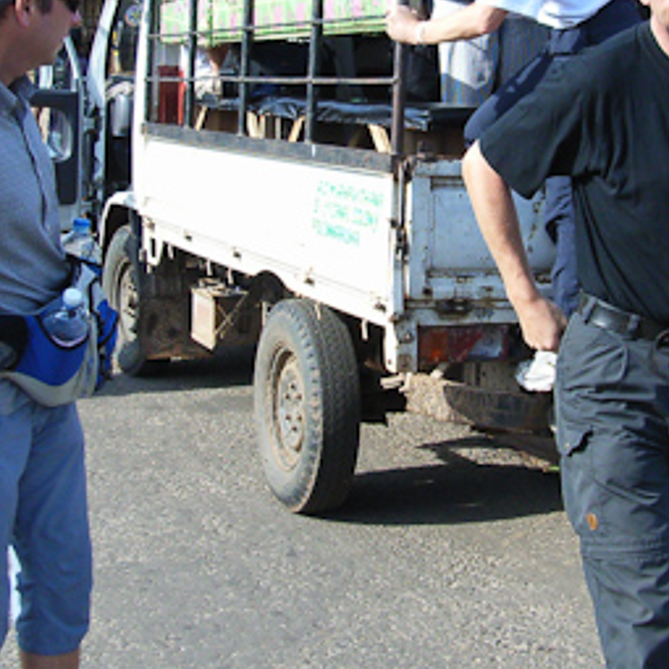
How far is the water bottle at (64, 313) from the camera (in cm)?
294.9
